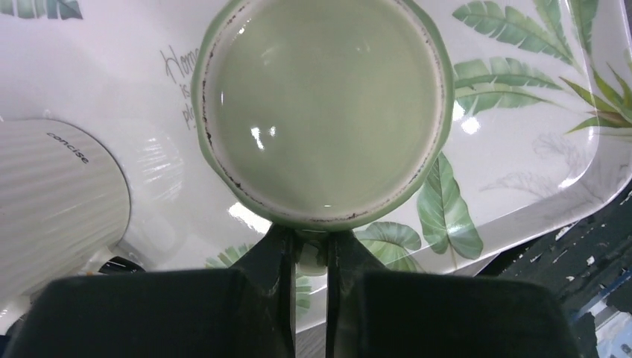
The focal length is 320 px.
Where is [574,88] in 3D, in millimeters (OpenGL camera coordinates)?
(147, 52, -180)

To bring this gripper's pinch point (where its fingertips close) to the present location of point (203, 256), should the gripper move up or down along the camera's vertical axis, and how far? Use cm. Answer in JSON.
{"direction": "down", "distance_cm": 2.9}

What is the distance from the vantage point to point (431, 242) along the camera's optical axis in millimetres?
200

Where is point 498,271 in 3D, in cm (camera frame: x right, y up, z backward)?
(12.1, -5.9, -21.0)

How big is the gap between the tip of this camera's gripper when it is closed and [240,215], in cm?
6.0

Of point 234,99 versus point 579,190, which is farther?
point 579,190

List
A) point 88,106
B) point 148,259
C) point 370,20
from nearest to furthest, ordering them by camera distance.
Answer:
point 370,20 → point 88,106 → point 148,259

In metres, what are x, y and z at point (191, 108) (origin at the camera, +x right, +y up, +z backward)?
(-0.069, 0.040, -0.178)

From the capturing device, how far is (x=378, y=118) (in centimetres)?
9.3

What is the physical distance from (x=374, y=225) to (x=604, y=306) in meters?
0.17

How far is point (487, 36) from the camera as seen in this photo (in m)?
0.17

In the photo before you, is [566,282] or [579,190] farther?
[566,282]

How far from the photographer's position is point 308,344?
0.727 ft

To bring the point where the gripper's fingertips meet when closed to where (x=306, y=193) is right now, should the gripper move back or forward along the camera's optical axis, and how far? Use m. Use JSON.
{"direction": "back", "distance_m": 0.051}

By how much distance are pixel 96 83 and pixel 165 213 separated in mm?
81

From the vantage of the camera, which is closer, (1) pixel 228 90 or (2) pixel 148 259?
(1) pixel 228 90

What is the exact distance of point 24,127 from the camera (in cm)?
15.6

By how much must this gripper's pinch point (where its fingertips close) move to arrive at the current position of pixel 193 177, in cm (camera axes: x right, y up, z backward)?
(-6.9, 2.0, -3.7)

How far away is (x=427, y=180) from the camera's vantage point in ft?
0.62

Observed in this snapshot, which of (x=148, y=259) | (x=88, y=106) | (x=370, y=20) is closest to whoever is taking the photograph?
(x=370, y=20)

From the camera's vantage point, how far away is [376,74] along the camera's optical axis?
91 millimetres

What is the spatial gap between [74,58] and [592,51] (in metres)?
0.28

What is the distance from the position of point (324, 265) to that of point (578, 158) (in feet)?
0.57

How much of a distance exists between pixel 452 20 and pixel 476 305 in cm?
17.9

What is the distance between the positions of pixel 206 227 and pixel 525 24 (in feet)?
0.70

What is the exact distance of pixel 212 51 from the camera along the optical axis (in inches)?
3.48

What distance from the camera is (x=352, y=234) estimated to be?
11.4 centimetres
